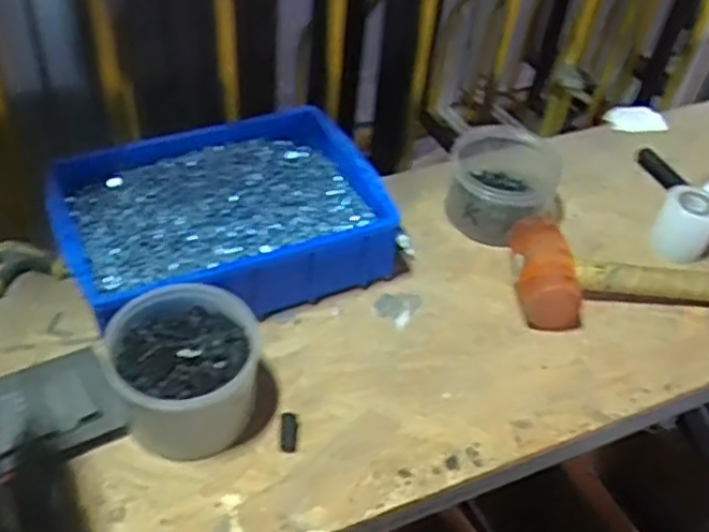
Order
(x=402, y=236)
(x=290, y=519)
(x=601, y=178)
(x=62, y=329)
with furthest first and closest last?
(x=601, y=178) > (x=402, y=236) > (x=62, y=329) > (x=290, y=519)

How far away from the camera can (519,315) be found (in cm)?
73.3

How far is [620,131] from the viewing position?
0.985m

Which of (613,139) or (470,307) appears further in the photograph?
(613,139)

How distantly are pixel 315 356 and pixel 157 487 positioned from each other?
0.181m

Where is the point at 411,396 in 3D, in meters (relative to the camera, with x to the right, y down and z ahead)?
(0.050, 0.115, 0.669)

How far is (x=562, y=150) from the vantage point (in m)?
0.890

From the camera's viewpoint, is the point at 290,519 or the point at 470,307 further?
the point at 470,307

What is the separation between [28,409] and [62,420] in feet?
0.094

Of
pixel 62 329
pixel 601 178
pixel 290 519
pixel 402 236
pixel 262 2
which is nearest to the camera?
pixel 290 519

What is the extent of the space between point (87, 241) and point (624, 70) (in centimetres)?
197.5

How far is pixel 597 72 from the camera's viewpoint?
2319 mm

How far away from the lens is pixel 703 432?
3.575ft

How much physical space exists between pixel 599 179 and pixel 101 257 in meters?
0.563

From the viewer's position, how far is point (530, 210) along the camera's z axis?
2.481ft

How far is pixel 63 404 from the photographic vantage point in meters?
0.613

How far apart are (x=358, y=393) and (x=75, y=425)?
0.770 feet

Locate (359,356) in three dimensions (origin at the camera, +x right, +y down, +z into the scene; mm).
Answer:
(5, 84, 704)

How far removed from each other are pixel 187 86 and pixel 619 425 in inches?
25.19

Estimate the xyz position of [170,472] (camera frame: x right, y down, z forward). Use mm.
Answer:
(-146, 164, 602)

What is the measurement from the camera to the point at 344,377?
0.679 metres

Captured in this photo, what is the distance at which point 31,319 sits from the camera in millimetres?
707

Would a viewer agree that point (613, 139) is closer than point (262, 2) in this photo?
Yes
